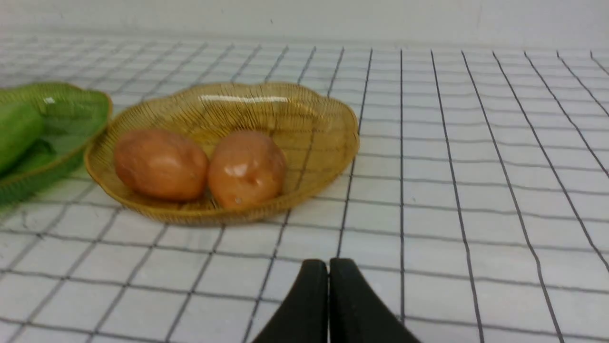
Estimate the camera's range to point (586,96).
558 millimetres
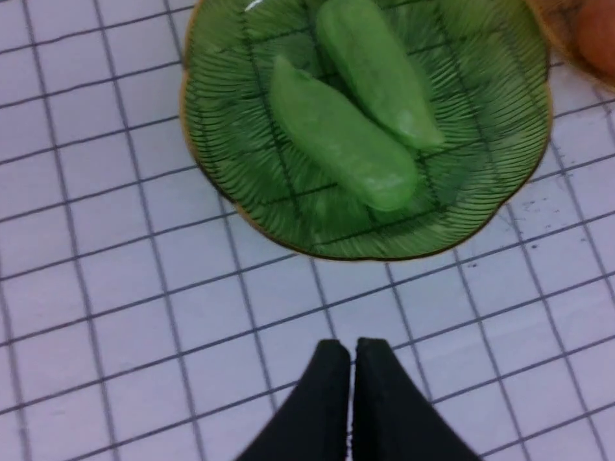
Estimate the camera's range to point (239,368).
372 millimetres
